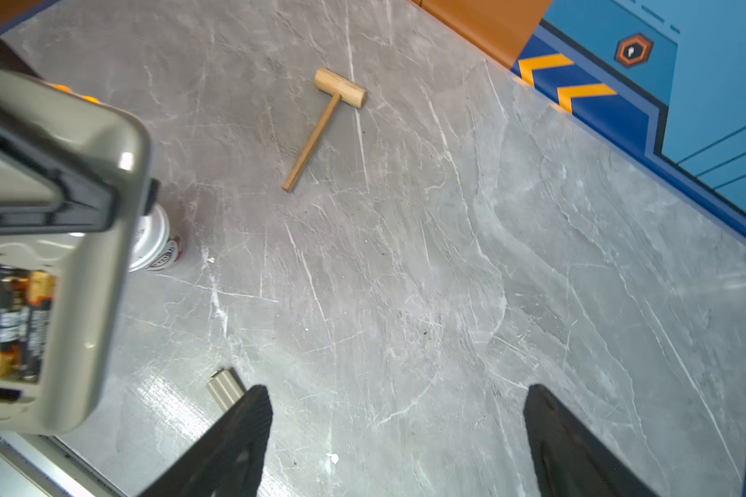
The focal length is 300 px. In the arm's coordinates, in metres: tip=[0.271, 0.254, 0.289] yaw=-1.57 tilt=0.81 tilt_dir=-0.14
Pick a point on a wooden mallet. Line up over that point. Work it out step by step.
Wooden mallet: at (346, 91)
Where the gripper would land: (363, 357)
Error right in the picture: about -0.039 m
Error up in the picture: about 0.332 m
Picture right, in the arm's axes = (cos(yaw), sin(yaw)) = (cos(-1.57), sin(-1.57)) = (0.001, -1.000)
Picture up, in the arm's axes = (-sin(yaw), cos(yaw)) = (1.000, 0.001)
Move = error right * picture right + error up * picture up = -0.039 * (0.001, -1.000) + 0.332 * (1.000, 0.001) = (0.332, 0.039) m
New position = tip + move = (0.271, 0.254) + (0.332, 0.039) = (0.603, 0.293) m
Distance to move = sqrt(0.332^2 + 0.039^2) = 0.334 m
Lined up to begin with (within 0.02 m)? 0.334 >= 0.02, so no
